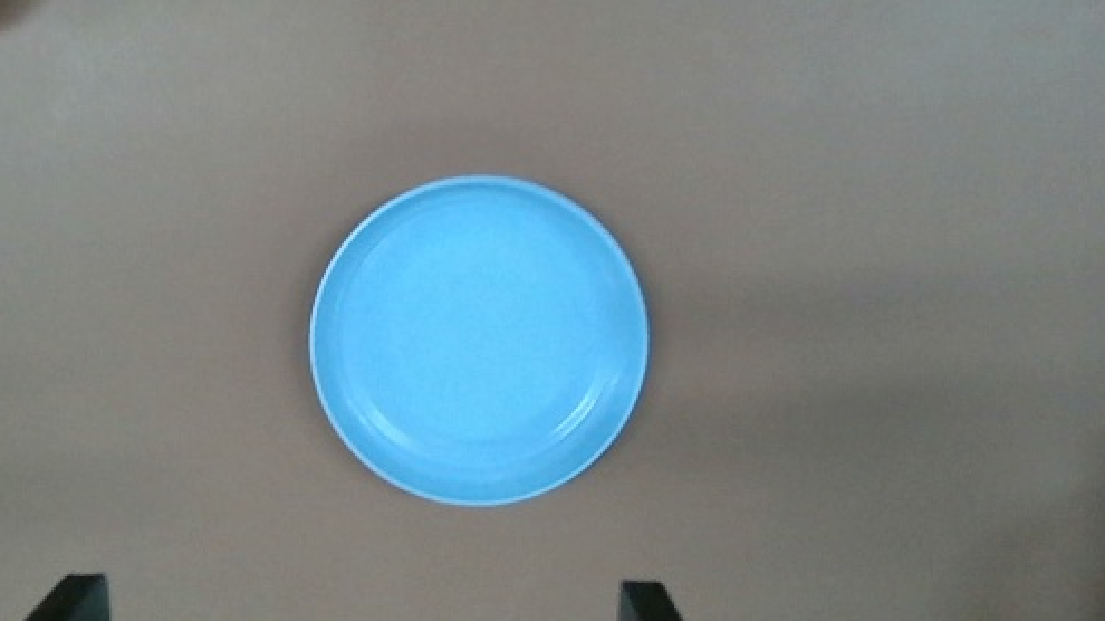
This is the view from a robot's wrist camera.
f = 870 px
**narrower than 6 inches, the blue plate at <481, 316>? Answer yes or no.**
no

